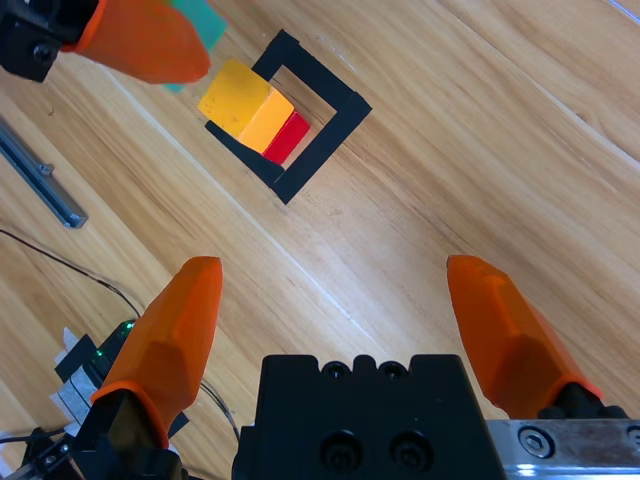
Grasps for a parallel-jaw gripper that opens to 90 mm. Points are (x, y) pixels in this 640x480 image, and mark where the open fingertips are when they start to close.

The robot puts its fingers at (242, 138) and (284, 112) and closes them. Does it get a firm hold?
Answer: No

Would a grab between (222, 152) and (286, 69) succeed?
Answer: Yes

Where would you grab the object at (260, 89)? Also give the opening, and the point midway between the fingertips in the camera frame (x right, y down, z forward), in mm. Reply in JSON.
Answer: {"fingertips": [[206, 85], [305, 141]], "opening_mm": 87, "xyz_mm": [-46, -95, 274]}

